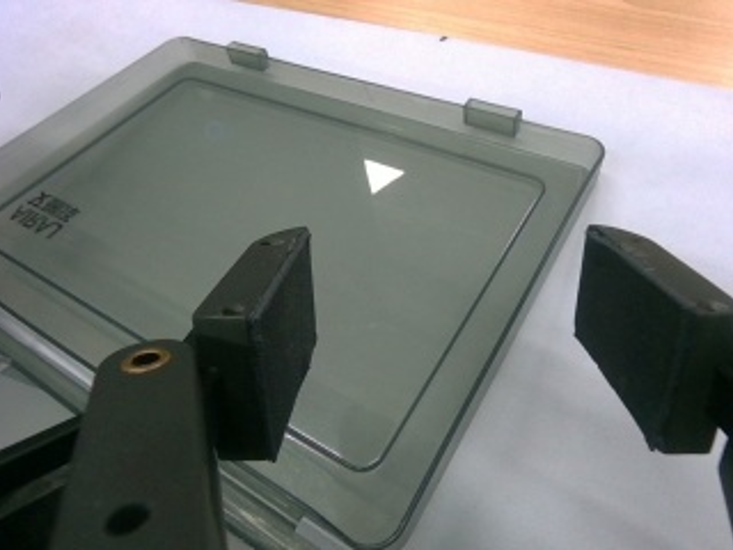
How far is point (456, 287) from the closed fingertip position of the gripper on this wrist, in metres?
0.04

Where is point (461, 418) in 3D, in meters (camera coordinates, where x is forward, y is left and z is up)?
(0.130, -0.025, -0.038)

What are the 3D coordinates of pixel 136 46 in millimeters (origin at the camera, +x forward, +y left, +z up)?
(269, 119, 119)

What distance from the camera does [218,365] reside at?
2.91 inches

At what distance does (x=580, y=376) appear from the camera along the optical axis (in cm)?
12.9

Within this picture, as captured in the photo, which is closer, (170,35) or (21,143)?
(21,143)

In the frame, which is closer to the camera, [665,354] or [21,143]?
[665,354]

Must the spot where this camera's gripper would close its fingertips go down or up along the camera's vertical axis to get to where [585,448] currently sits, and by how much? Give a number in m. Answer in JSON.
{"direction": "down", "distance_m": 0.037}

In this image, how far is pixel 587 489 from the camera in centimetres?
11.6

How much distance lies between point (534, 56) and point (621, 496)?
0.16 meters

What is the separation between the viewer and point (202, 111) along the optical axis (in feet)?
0.74

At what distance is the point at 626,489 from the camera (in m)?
0.11

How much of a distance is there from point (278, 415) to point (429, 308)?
0.08 m

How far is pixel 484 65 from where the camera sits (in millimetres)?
198

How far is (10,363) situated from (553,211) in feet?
0.51

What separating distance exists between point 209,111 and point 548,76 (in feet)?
0.47

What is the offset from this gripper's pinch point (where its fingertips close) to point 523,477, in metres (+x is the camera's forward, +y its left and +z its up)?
(0.010, -0.020, -0.044)

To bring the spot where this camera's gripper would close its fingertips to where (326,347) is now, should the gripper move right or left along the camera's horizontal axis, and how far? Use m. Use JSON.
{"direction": "left", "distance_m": 0.031}

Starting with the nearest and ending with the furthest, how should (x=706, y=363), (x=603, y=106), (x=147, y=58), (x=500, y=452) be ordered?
(x=706, y=363)
(x=500, y=452)
(x=603, y=106)
(x=147, y=58)

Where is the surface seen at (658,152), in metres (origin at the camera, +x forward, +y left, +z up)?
(0.158, -0.098, 0.041)

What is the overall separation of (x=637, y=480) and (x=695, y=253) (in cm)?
6.8

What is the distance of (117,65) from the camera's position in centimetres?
26.4

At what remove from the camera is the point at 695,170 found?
0.15 metres

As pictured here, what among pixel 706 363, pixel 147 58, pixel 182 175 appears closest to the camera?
pixel 706 363

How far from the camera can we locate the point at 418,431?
0.432 ft

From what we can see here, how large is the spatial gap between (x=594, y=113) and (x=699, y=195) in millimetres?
48

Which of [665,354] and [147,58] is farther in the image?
[147,58]
